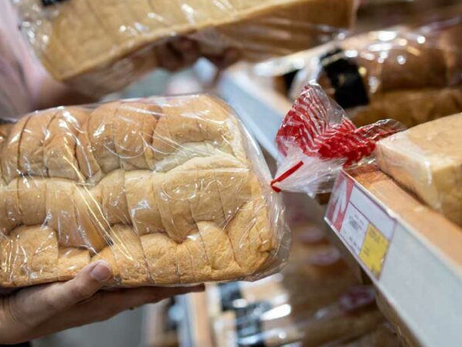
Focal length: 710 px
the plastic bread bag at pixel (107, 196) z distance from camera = 23.6 inches
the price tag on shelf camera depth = 19.7 inches
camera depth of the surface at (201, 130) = 23.6 inches
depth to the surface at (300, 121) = 23.0 inches
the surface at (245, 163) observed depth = 23.1 inches
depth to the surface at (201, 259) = 22.6 inches
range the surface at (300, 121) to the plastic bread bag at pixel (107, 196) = 6.8 inches
